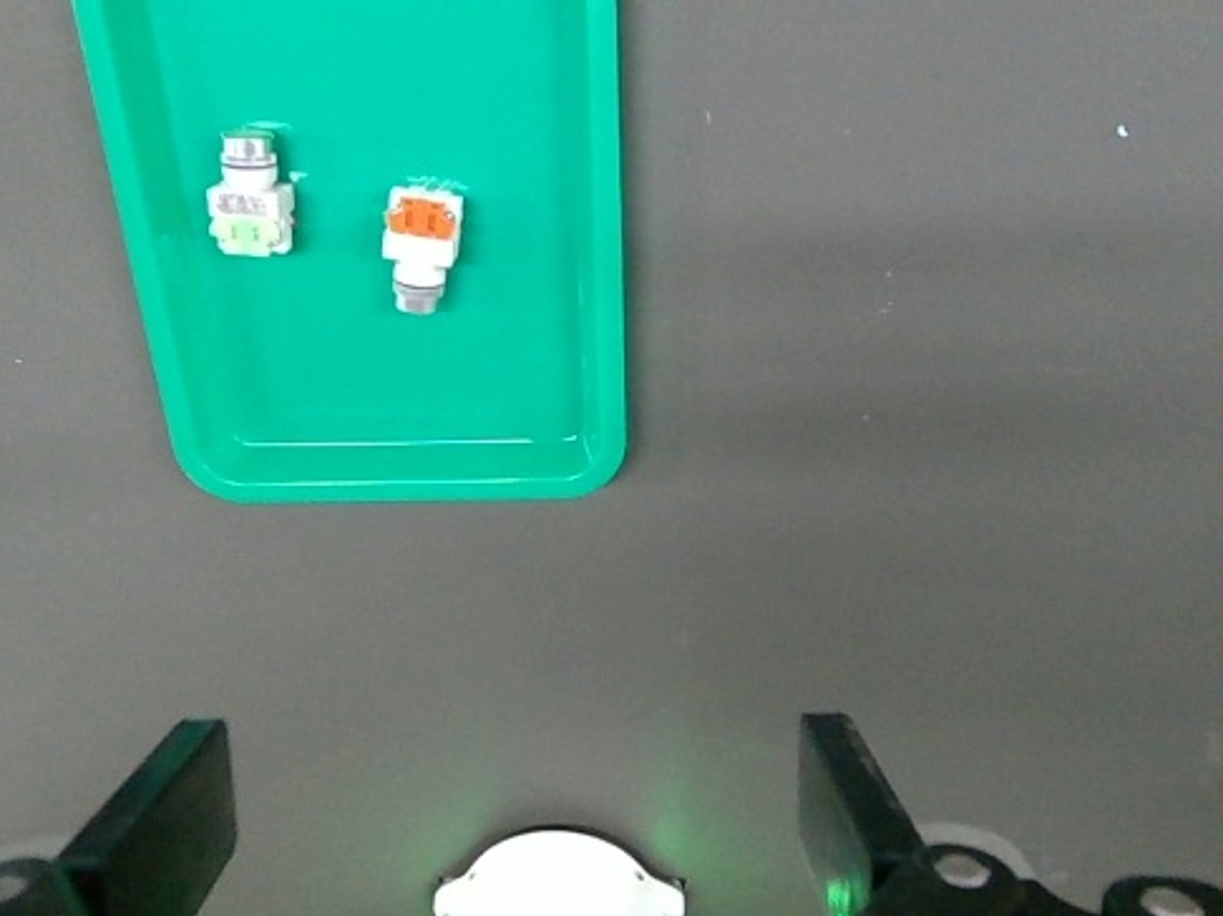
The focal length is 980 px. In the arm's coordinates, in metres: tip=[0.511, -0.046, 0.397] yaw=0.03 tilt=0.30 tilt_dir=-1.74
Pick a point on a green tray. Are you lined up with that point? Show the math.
Green tray: pixel (408, 18)
Going straight down, the gripper lands at: (602, 265)
Offset right in the image ≈ -0.098 m
Offset up in the image ≈ 0.123 m
Image right, in the arm's axes = (cos(yaw), sin(yaw)) = (cos(0.03), sin(0.03)) = (1.000, 0.030)
Image up, in the arm's axes = (-sin(yaw), cos(yaw)) = (-0.030, 1.000)
Move = offset right · image right + offset up · image up = -0.098 · (1.000, 0.030) + 0.123 · (-0.030, 1.000) = (-0.102, 0.120) m
Goal = tip + move = (0.511, -0.046) + (-0.102, 0.120) = (0.409, 0.074) m
Length of the move = √((-0.102)² + 0.120²) = 0.157 m
Lined up (within 0.02 m)? 0.157 ≥ 0.02, so no
